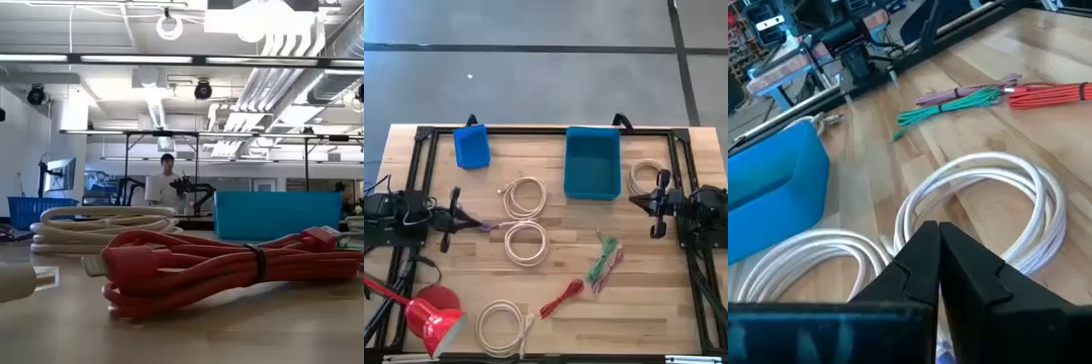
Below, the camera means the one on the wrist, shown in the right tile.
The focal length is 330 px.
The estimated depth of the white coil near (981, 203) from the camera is 30.3 cm.
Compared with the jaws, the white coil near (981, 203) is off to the right.
